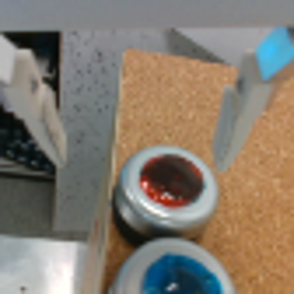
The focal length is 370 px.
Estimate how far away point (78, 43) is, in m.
1.07
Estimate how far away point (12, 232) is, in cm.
158.7
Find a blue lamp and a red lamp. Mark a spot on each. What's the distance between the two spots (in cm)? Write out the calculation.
Blue lamp: at (169, 278), depth ≈ 18.9 cm
Red lamp: at (169, 180), depth ≈ 23.8 cm
Gap across the image ≈ 4.6 cm
Depth gap = 23.8 - 18.9 = 4.9 cm
Straight-line distance = √(gap across the image² + depth gap²) = √(4.6² + 4.9²) = 6.7 cm
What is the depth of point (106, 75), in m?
1.16
